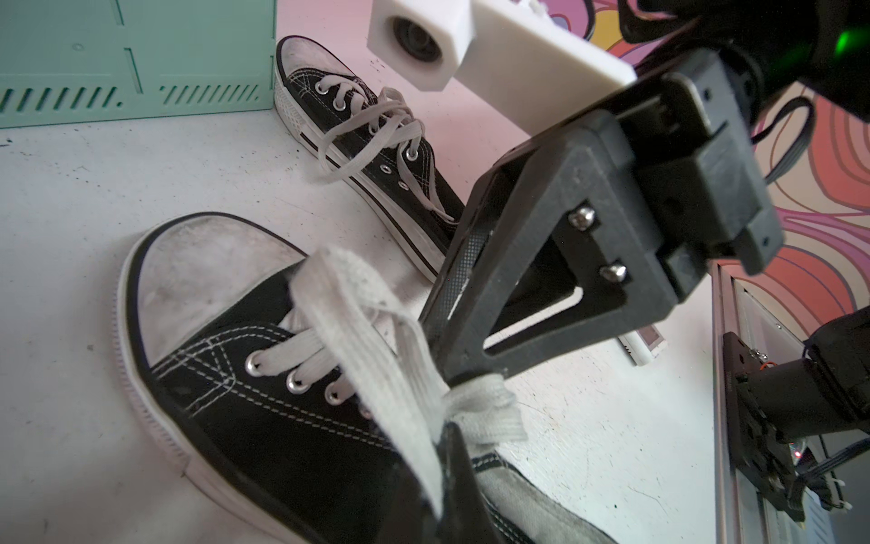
**Question:** In this image, is the mint-green plastic file organiser at <95, 59> less than 40cm from the tips of the fingers? Write 1 for yes and 0 for no.
**Answer:** 1

